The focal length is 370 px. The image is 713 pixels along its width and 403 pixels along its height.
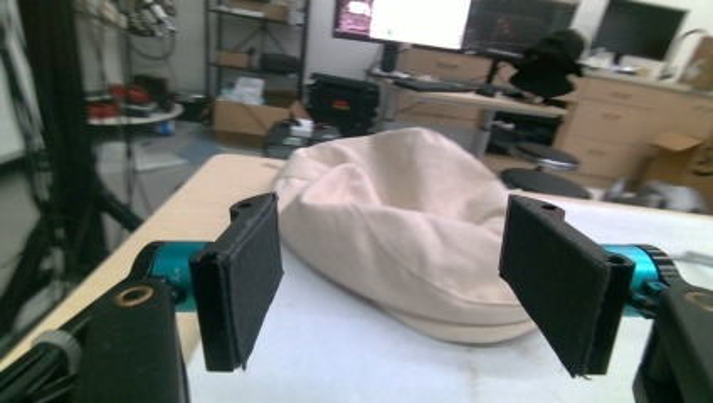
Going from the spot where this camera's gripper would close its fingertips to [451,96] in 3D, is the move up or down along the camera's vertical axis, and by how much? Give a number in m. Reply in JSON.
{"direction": "up", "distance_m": 0.422}

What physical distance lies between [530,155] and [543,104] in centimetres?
25.4

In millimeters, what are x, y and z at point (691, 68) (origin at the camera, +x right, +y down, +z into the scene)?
(2557, -1003, 2743)

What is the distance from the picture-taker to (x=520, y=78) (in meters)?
1.653

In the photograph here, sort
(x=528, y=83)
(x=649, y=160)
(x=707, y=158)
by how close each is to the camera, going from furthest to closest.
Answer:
(x=649, y=160), (x=707, y=158), (x=528, y=83)

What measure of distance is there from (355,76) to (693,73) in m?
2.558

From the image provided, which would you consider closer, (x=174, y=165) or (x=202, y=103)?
(x=174, y=165)

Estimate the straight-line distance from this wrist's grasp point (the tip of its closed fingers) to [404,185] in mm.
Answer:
214

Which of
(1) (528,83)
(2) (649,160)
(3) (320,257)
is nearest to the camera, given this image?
(3) (320,257)

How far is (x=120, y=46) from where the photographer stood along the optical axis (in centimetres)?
226.3

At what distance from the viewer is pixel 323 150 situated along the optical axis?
1.230ft

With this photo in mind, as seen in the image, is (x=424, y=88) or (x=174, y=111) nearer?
(x=424, y=88)

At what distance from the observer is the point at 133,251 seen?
261mm

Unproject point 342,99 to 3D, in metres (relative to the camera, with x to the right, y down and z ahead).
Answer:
(-0.089, -0.721, 2.614)

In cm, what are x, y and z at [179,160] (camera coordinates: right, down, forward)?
(-99.9, -22.7, 206.4)

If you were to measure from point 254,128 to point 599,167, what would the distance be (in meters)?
2.641

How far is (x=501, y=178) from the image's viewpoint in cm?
135.8

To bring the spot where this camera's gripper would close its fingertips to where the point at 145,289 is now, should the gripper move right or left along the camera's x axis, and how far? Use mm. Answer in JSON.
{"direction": "left", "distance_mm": 47}

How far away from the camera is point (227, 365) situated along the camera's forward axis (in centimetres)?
7.2

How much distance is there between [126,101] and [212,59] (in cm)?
80.7

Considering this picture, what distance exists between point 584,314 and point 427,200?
22.9 centimetres

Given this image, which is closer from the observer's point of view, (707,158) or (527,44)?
(527,44)

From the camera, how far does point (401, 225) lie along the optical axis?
0.732ft

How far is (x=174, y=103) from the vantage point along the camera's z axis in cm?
260.2

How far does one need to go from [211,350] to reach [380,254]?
154 millimetres

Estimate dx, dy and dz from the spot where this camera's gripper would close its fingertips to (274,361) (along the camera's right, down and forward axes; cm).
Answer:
(-5.0, 7.3, 6.5)

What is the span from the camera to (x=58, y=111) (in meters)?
0.877
